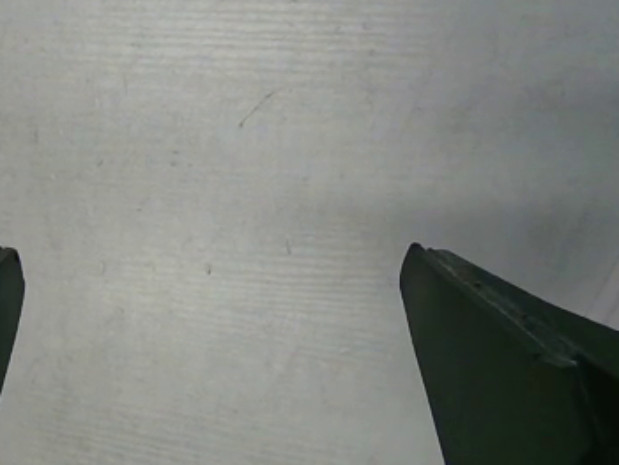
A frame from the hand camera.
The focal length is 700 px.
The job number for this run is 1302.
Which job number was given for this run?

The job number for this run is 1302.

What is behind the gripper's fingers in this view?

The light-coloured surface

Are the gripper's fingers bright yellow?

No, they are dark, nearly black

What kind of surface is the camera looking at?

A pale, scuffed flat surface

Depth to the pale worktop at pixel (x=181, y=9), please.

29.8 centimeters

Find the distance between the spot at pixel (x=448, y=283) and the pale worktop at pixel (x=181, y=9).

21.8 centimeters

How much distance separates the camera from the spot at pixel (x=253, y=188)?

31.0 centimeters

